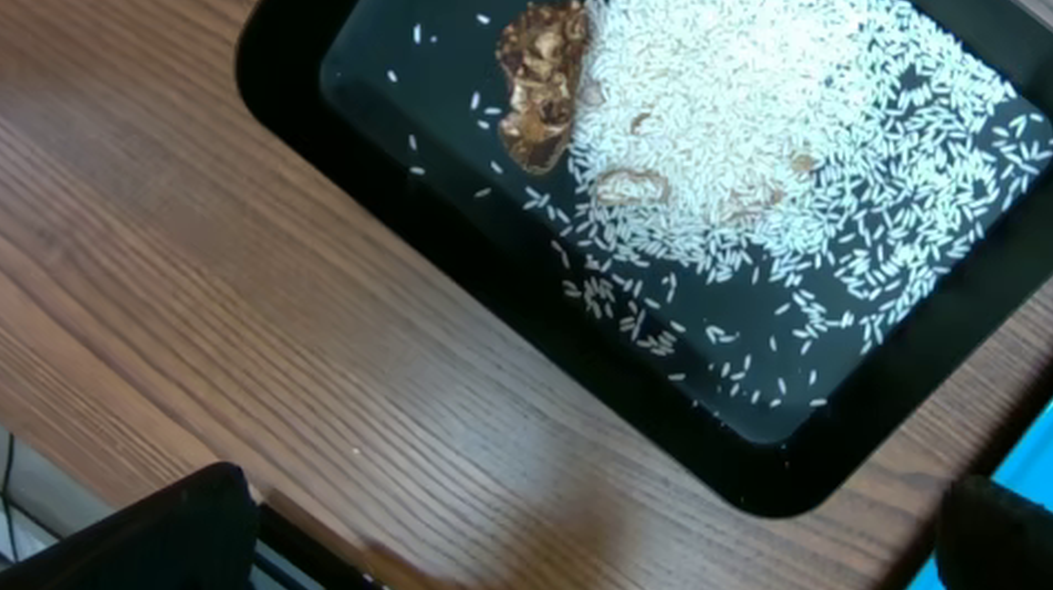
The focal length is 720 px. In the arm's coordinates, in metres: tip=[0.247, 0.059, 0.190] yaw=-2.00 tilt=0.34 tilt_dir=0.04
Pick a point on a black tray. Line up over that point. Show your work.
Black tray: at (770, 456)
Spot straight below the gripper: (677, 265)
Error right in the image ≈ 0.039 m
Error up in the image ≈ -0.077 m
Image right, in the arm's axes = (cos(yaw), sin(yaw)) = (cos(-2.00), sin(-2.00)) = (-0.416, -0.909)
Image up, in the arm's axes = (-sin(yaw), cos(yaw)) = (0.909, -0.416)
Move = error right × image right + error up × image up = 0.039 × (-0.416, -0.909) + (-0.077) × (0.909, -0.416) = (-0.086, -0.003) m
Goal = tip + move = (0.247, 0.059) + (-0.086, -0.003) = (0.161, 0.056) m
Distance to move = √((-0.086)² + (-0.003)²) = 0.086 m
Lined up to begin with (within 0.02 m)? 0.086 ≥ 0.02, so no
